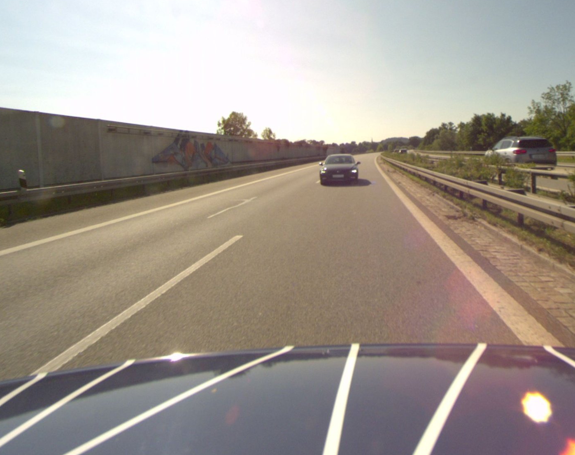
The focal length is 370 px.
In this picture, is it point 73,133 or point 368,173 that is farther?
point 368,173

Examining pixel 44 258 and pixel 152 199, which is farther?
pixel 152 199

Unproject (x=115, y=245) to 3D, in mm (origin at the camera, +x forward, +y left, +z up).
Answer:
(8055, 3155, -243)

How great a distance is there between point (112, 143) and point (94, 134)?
3.67 feet

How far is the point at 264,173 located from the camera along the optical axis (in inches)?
1224

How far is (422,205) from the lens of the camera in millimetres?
10325

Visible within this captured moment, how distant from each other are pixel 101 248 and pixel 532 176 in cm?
869

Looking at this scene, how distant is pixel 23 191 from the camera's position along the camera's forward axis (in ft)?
45.0

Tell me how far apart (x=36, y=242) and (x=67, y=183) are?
7465mm

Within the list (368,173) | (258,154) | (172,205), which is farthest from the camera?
(258,154)

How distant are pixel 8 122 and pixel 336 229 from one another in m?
11.2

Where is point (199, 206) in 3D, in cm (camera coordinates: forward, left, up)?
(1301, 271, 77)

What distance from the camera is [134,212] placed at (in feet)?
40.6

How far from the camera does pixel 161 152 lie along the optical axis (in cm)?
2158

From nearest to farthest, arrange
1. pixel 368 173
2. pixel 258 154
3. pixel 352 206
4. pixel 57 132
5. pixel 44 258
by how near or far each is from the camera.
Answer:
pixel 44 258 → pixel 352 206 → pixel 57 132 → pixel 368 173 → pixel 258 154

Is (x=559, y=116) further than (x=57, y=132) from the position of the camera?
Yes

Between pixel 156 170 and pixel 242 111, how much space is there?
23895 millimetres

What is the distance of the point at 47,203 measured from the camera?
45.7 ft

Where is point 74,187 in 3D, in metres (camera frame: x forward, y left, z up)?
(15.80, 7.76, 1.70)

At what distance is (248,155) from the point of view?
1404 inches

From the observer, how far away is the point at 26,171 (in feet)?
45.2

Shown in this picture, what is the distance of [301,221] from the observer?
30.8 feet

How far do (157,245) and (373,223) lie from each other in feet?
14.5
